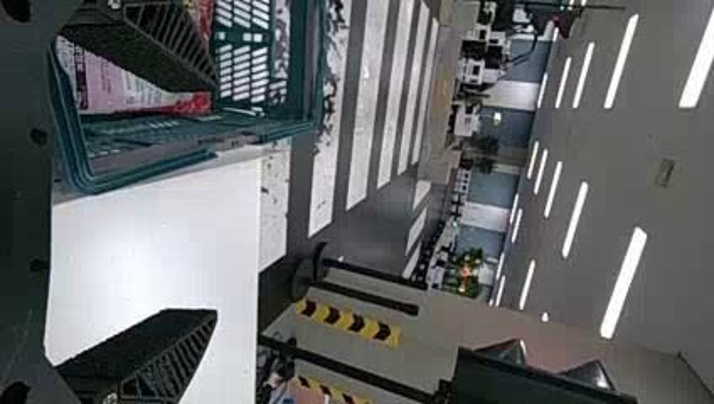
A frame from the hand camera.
nearest to cam (the spot at column 605, row 120|the spot at column 657, row 224) = the spot at column 657, row 224
the spot at column 504, row 44 depth beyond the spot at column 399, row 93 = 4.38 meters
distance from the spot at column 605, row 120 to the spot at column 504, row 44 = 4.19 meters
closer to camera (the spot at column 585, row 88 vs the spot at column 682, row 170) = the spot at column 682, row 170
the spot at column 431, row 79 depth (from camera) = 6.09 meters
